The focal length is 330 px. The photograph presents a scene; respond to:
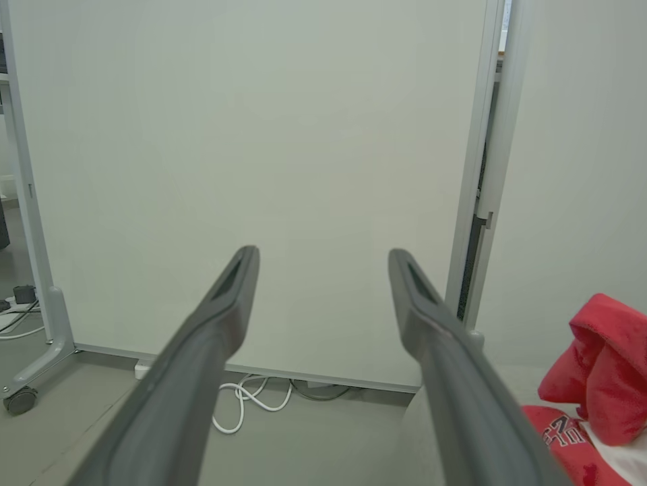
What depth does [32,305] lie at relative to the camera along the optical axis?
3.841 feet

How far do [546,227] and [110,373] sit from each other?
3.653 feet

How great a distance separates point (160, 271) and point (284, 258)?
0.308m

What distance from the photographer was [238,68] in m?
0.620

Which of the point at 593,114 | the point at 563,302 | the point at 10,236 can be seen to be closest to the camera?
the point at 593,114

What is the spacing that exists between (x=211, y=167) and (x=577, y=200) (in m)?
0.716

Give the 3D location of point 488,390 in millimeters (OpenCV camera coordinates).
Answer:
(31, 28, 62)

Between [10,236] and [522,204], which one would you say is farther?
[10,236]

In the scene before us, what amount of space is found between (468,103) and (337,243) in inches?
14.09

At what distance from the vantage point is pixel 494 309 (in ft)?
2.256

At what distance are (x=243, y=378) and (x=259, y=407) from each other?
0.106m

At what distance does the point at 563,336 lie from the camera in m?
0.680

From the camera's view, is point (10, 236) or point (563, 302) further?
point (10, 236)

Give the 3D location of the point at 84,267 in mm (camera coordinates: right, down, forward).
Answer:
(-593, 61, 809)

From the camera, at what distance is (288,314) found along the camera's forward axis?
2.502 ft

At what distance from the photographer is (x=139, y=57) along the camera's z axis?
0.640 m

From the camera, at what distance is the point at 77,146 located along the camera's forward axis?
28.14 inches

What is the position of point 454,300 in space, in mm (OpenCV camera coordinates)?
(276, 121, 695)

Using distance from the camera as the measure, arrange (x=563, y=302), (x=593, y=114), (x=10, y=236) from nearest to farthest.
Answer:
(x=593, y=114) → (x=563, y=302) → (x=10, y=236)

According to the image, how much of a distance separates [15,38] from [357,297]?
0.921 m

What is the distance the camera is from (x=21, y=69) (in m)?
0.683

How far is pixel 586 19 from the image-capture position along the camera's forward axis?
51.1 cm
